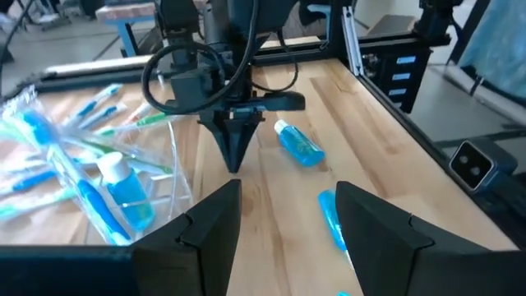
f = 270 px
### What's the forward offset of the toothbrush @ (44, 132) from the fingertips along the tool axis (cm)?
Approximately 8.5 cm

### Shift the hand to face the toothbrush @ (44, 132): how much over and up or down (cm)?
Left by 16.9 cm, up by 0.2 cm

